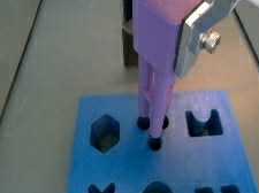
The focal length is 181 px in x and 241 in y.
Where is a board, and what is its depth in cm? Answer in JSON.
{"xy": [243, 161], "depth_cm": 23.3}
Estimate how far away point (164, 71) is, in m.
0.16
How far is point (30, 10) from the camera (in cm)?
42.0
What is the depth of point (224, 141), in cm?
24.5
